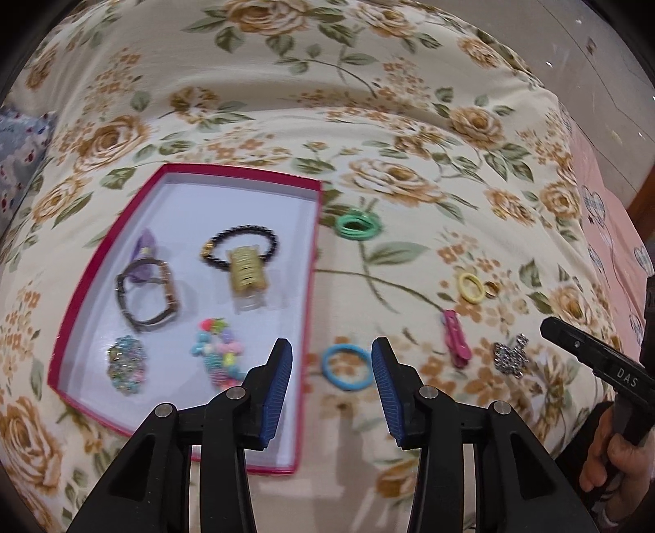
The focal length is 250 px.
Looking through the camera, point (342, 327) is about 20.6 cm away.
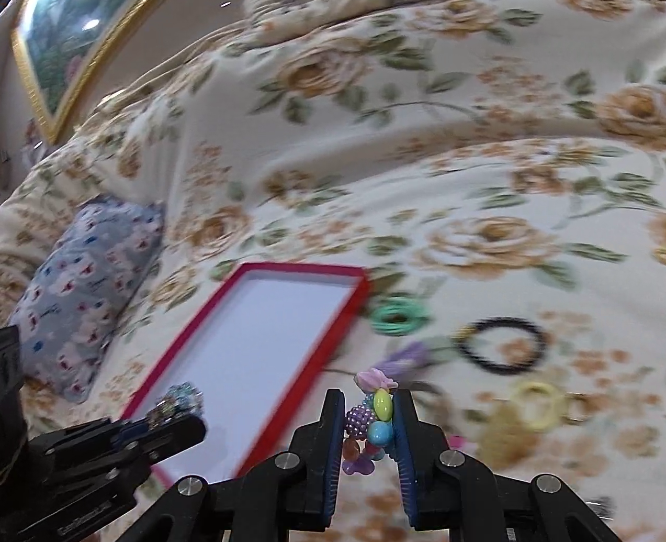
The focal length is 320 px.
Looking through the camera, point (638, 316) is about 16.9 cm away.
